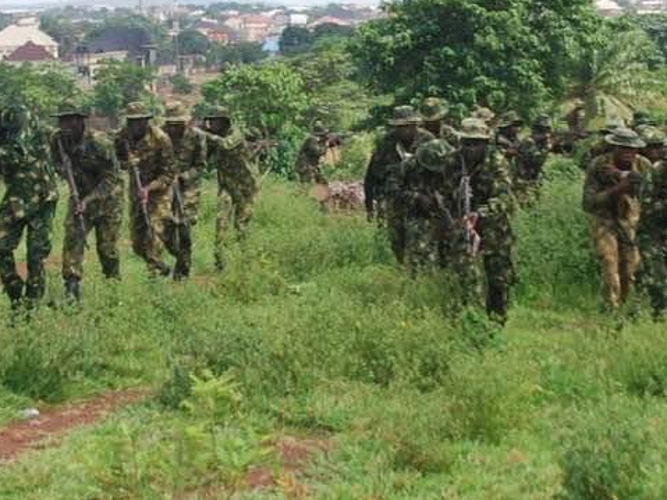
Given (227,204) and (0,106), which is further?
(227,204)

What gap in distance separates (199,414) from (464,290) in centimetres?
293

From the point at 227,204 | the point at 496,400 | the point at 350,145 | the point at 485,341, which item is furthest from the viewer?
the point at 350,145

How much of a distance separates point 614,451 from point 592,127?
2005cm

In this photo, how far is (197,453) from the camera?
5337mm

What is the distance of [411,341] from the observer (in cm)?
811

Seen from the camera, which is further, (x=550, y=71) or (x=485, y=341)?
(x=550, y=71)

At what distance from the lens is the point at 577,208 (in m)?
12.6

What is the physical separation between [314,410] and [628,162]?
3.85m

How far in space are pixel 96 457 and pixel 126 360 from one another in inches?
106

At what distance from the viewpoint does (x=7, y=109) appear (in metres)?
9.86

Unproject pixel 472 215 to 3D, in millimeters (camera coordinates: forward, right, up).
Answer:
(9444, 1112, 279)

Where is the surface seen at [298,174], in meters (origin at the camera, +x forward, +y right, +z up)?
(21.36, -0.64, 1.37)

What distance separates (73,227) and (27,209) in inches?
28.3

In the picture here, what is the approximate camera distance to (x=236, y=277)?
10.8 metres

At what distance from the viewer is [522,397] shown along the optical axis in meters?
7.14

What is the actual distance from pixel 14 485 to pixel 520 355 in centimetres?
387

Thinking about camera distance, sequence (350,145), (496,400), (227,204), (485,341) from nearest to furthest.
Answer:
(496,400) < (485,341) < (227,204) < (350,145)

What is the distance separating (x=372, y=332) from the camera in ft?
27.0

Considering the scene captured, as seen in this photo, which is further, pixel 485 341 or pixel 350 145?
pixel 350 145

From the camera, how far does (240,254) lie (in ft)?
36.9

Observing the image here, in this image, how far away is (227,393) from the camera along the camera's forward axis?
579cm

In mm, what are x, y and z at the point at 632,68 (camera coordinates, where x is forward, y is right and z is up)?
(28658, 7228, 4379)
